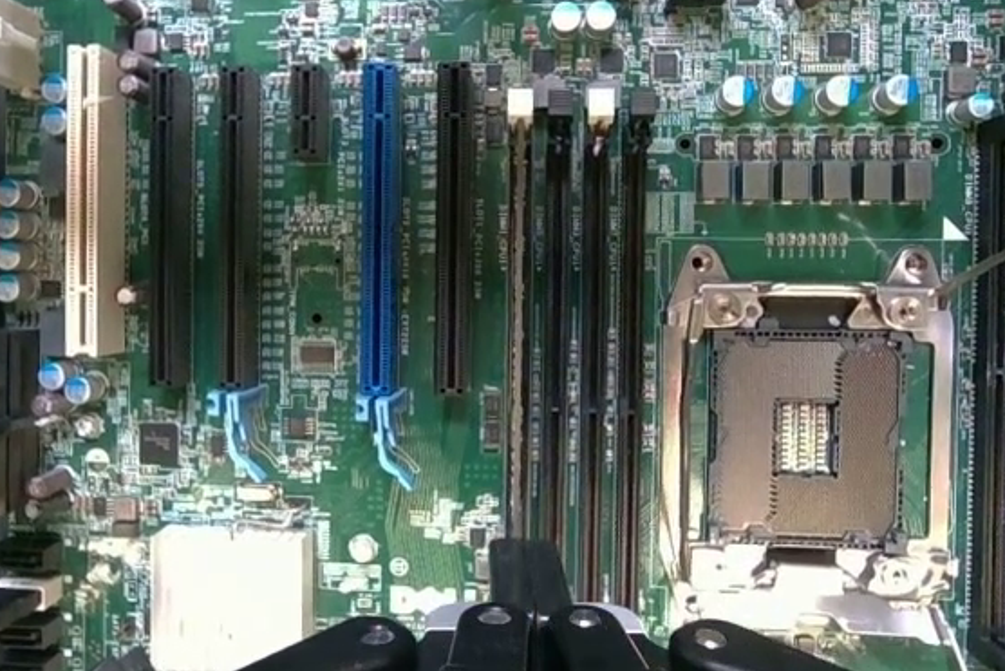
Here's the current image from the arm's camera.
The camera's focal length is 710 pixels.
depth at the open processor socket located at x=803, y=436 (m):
0.193
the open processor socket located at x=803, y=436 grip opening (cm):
7.8
